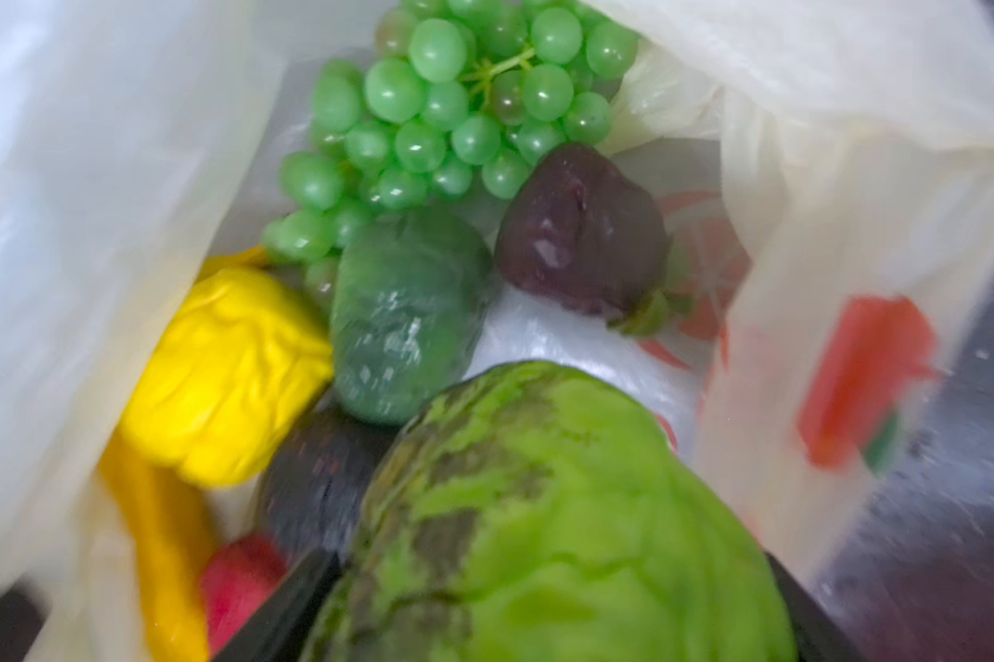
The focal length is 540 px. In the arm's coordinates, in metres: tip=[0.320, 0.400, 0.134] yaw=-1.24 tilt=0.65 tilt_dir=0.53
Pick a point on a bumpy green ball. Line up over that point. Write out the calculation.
Bumpy green ball: at (558, 537)
Spot straight below the gripper: (538, 576)
Gap right in the image ≈ 0.008 m
Gap up in the image ≈ 0.016 m
Image right, in the arm's axes = (cos(yaw), sin(yaw)) = (cos(-1.24), sin(-1.24)) = (0.325, -0.946)
Image up, in the arm's axes = (-sin(yaw), cos(yaw)) = (0.946, 0.325)
Move = gap right · image right + gap up · image up = 0.008 · (0.325, -0.946) + 0.016 · (0.946, 0.325) = (0.018, -0.002) m
Goal = tip + move = (0.320, 0.400) + (0.018, -0.002) = (0.338, 0.398) m
Distance to move = √(0.018² + (-0.002)²) = 0.018 m
Lined up before the move (within 0.02 m)? 0.018 < 0.02, so yes
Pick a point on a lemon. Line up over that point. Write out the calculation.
Lemon: at (225, 370)
Spot straight below the gripper: (538, 576)
Gap right in the image ≈ -0.114 m
Gap up in the image ≈ 0.034 m
Image right, in the arm's axes = (cos(yaw), sin(yaw)) = (cos(-1.24), sin(-1.24)) = (0.325, -0.946)
Image up, in the arm's axes = (-sin(yaw), cos(yaw)) = (0.946, 0.325)
Move = gap right · image right + gap up · image up = -0.114 · (0.325, -0.946) + 0.034 · (0.946, 0.325) = (-0.005, 0.119) m
Goal = tip + move = (0.320, 0.400) + (-0.005, 0.119) = (0.315, 0.519) m
Distance to move = √((-0.005)² + 0.119²) = 0.119 m
Lined up before the move (within 0.02 m)? 0.119 ≥ 0.02, so no
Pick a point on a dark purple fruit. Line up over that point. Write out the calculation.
Dark purple fruit: at (582, 228)
Spot straight below the gripper: (538, 576)
Gap right in the image ≈ 0.004 m
Gap up in the image ≈ 0.074 m
Image right, in the arm's axes = (cos(yaw), sin(yaw)) = (cos(-1.24), sin(-1.24)) = (0.325, -0.946)
Image up, in the arm's axes = (-sin(yaw), cos(yaw)) = (0.946, 0.325)
Move = gap right · image right + gap up · image up = 0.004 · (0.325, -0.946) + 0.074 · (0.946, 0.325) = (0.071, 0.020) m
Goal = tip + move = (0.320, 0.400) + (0.071, 0.020) = (0.391, 0.420) m
Distance to move = √(0.071² + 0.020²) = 0.074 m
Lined up before the move (within 0.02 m)? 0.074 ≥ 0.02, so no
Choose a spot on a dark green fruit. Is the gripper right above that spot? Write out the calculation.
Dark green fruit: at (407, 312)
Spot straight below the gripper: (538, 576)
Gap right in the image ≈ -0.052 m
Gap up in the image ≈ 0.051 m
Image right, in the arm's axes = (cos(yaw), sin(yaw)) = (cos(-1.24), sin(-1.24)) = (0.325, -0.946)
Image up, in the arm's axes = (-sin(yaw), cos(yaw)) = (0.946, 0.325)
Move = gap right · image right + gap up · image up = -0.052 · (0.325, -0.946) + 0.051 · (0.946, 0.325) = (0.031, 0.066) m
Goal = tip + move = (0.320, 0.400) + (0.031, 0.066) = (0.351, 0.466) m
Distance to move = √(0.031² + 0.066²) = 0.073 m
Lined up (within 0.02 m)? 0.073 ≥ 0.02, so no
